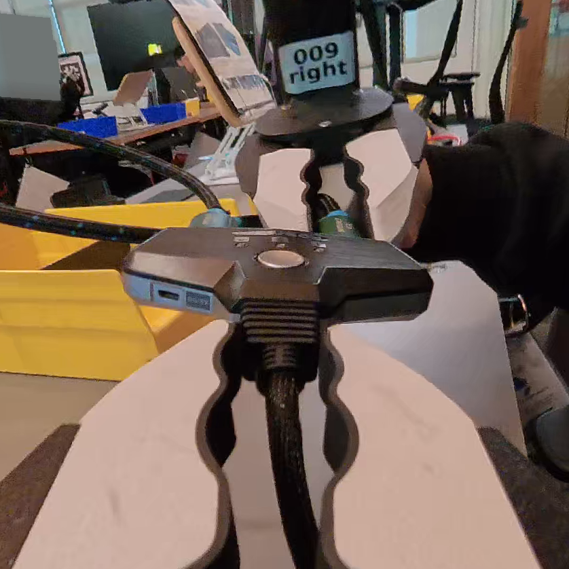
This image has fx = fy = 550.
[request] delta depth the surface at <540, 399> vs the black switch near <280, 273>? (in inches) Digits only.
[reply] 21
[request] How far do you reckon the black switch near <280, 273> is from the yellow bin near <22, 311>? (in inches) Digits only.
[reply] 15
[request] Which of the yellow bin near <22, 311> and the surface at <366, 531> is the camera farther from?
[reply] yellow bin near <22, 311>
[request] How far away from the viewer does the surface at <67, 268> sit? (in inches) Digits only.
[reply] 21
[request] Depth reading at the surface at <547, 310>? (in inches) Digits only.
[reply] 41
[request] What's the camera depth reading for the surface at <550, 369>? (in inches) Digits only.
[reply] 26
